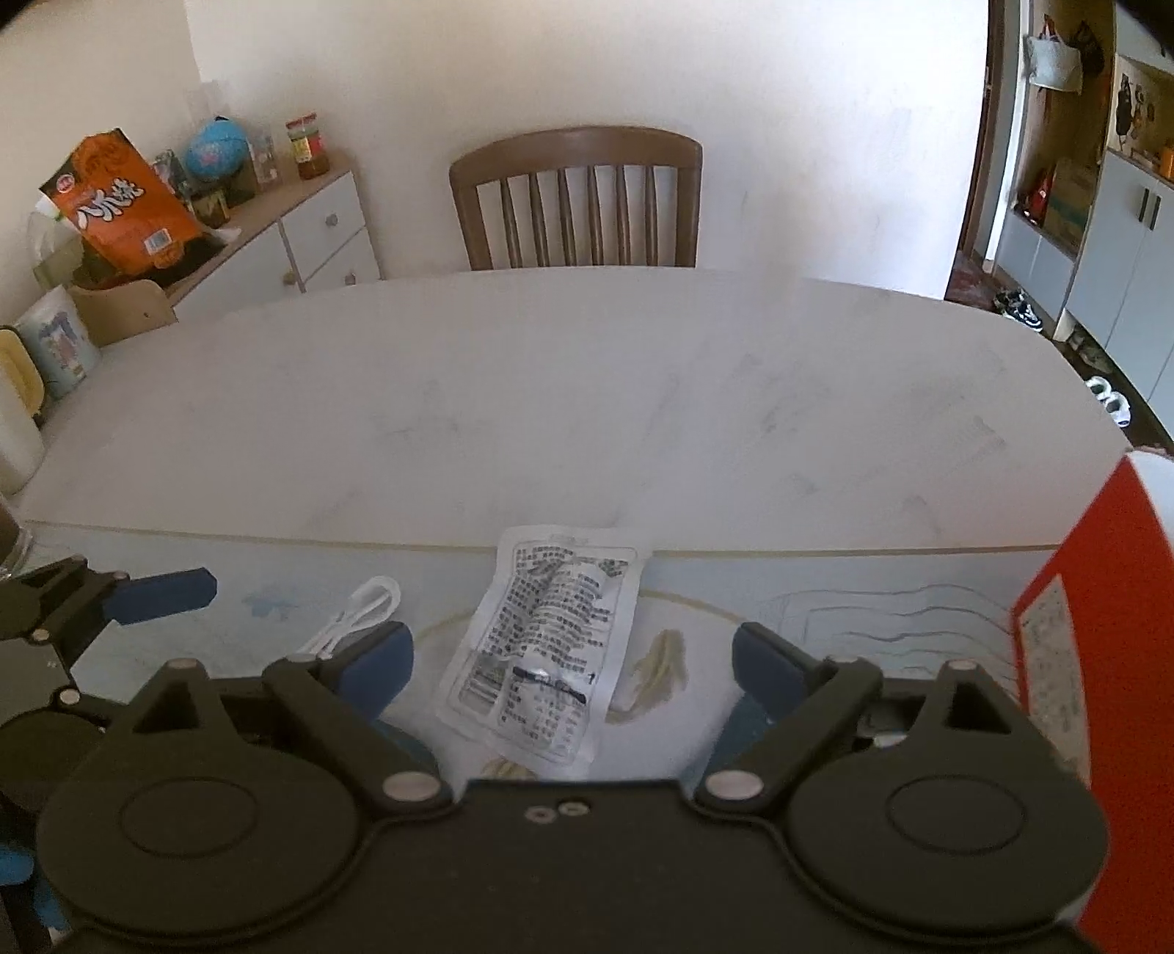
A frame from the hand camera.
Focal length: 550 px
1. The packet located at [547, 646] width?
About 62 millimetres.
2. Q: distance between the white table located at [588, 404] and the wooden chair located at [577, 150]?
About 758 millimetres.
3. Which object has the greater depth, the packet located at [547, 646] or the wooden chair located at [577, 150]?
The wooden chair.
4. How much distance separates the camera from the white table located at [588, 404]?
About 321 millimetres.
